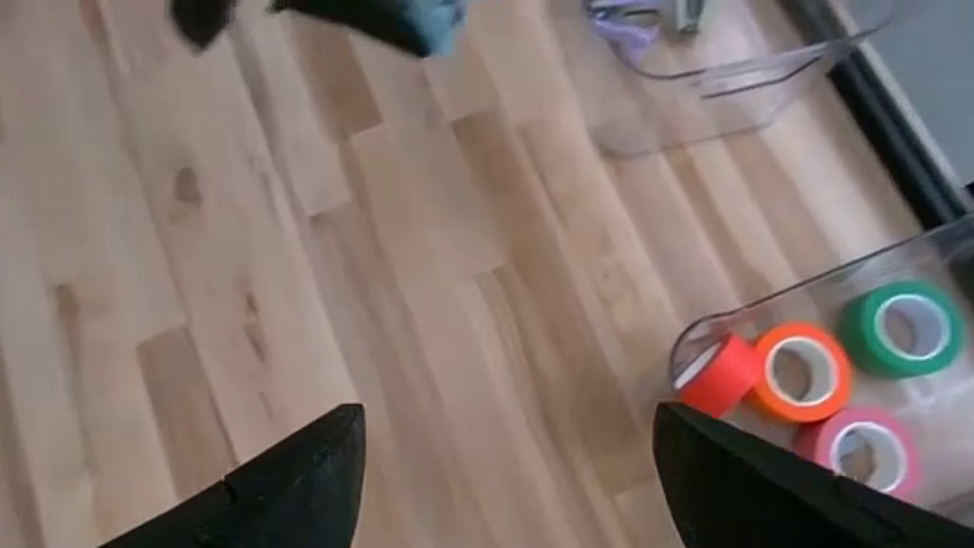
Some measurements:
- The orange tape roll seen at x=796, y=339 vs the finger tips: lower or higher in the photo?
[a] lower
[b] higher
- b
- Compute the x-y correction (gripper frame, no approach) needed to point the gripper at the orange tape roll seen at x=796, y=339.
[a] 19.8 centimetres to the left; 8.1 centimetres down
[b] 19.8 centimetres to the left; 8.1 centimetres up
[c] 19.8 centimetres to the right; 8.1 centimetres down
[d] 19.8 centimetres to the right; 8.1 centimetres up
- c
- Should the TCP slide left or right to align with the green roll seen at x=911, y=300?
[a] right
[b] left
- a
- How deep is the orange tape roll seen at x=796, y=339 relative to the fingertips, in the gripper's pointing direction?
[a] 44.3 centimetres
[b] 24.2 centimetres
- b
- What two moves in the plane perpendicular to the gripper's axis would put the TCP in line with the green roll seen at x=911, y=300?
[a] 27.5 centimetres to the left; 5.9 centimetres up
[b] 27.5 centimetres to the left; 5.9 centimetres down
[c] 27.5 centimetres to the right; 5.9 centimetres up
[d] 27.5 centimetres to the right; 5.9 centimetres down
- d
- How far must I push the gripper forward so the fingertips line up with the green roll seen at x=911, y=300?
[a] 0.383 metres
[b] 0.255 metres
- b
